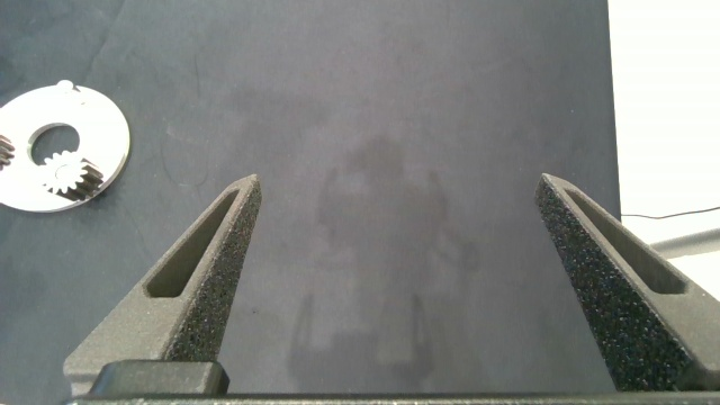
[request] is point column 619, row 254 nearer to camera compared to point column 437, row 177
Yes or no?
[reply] Yes.
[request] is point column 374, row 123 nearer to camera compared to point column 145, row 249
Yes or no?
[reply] No.
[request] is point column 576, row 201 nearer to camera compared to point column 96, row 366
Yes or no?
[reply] No.
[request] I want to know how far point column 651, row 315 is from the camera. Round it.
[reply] 7 centimeters.
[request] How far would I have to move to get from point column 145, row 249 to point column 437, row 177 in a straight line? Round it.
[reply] 30 centimeters.
